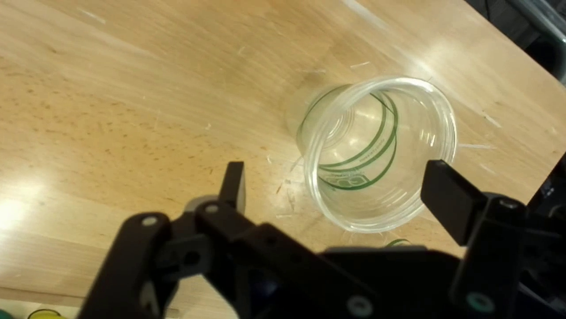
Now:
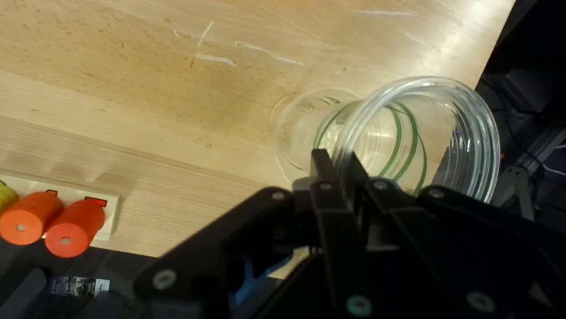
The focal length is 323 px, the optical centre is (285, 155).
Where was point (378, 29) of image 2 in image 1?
[458, 159]
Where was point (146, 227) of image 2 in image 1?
out of view
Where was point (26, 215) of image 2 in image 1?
out of view
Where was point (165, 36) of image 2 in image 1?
[257, 163]
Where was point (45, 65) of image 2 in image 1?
[122, 191]
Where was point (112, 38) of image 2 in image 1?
[201, 164]
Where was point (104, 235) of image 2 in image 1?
out of view
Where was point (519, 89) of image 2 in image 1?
hidden
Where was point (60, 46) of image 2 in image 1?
[143, 171]
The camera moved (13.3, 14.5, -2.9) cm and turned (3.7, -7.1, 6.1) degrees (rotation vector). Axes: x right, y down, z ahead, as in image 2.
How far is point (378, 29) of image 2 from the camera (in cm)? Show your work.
Match in image 1: (458, 159)
Lens distortion: small
Corrected for the turn = (458, 159) rotated by (-3.7, 7.1, -6.1) degrees = (514, 159)
Disparity in x = 514 - 378 = 136 px
Pixels from centre = 514 - 285 = 229 px
Depth = (focal length * move right - pixels from centre * move ahead) / disparity = (323 * 13.3 - 229 * (-2.9)) / 136 = (4295.9 - (-664.1)) / 136 = 4960 / 136 = 36.5 cm
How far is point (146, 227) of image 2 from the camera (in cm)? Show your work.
Match in image 1: out of view, so can't triangulate
Estimated depth ~ 37.4 cm
